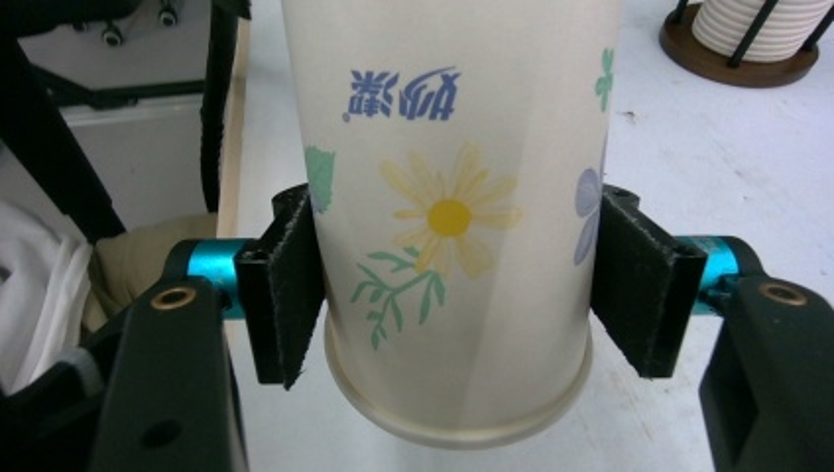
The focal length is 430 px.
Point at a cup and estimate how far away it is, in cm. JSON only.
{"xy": [453, 215], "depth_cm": 7.3}
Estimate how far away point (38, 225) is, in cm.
30.0
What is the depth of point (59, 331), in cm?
24.8
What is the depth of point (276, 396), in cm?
18.2
